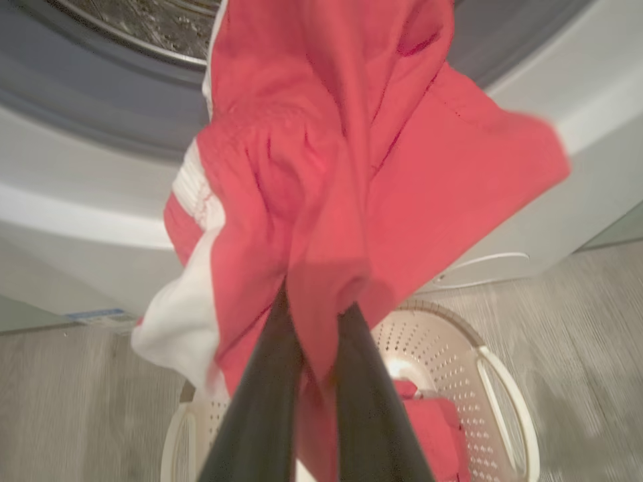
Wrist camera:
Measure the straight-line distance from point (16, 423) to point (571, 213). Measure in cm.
A straight line from point (16, 423) to point (571, 213) would be 77.5 cm long.
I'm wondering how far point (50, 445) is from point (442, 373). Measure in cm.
Taking depth into account, point (442, 373) and point (50, 445) are 56.0 cm apart.
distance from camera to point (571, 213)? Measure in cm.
From the lens, point (571, 213) is about 30.0 cm away.
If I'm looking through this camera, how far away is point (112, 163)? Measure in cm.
The distance from the camera to point (112, 163) is 20.3 cm.
